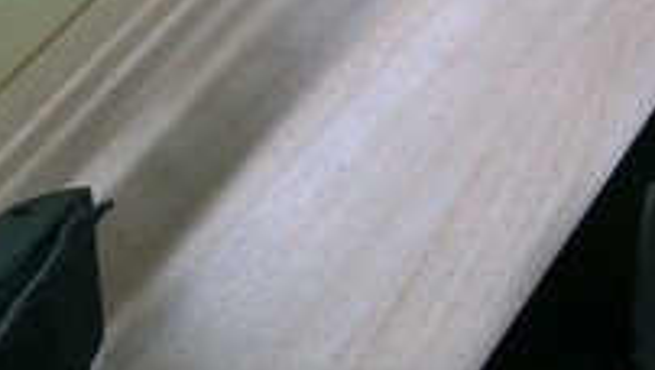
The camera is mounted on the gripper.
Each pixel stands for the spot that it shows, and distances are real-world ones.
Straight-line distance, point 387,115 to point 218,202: 3.2 centimeters.
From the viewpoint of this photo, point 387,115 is 12.1 centimeters away.
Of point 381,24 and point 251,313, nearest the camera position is point 251,313.
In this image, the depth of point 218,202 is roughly 11.6 centimeters.
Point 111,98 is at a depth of 12.4 centimeters.
